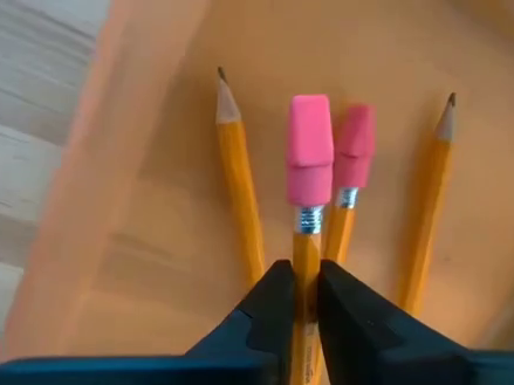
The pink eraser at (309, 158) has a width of 0.4 inches.
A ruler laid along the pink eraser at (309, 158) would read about 1.0 inches.
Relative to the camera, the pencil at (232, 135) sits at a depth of 4.5 inches.
